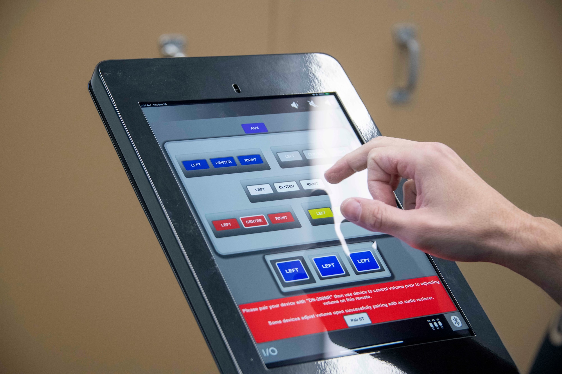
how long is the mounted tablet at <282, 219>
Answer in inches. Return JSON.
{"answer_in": 12.8}
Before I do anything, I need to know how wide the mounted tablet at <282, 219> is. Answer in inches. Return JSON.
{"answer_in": 7.5}
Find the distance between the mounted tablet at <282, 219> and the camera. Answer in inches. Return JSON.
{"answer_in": 21.0}
